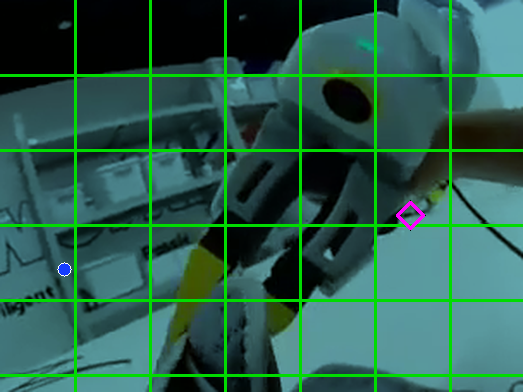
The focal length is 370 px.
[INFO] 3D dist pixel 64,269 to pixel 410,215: 1.8 m
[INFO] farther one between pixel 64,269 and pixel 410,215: pixel 64,269
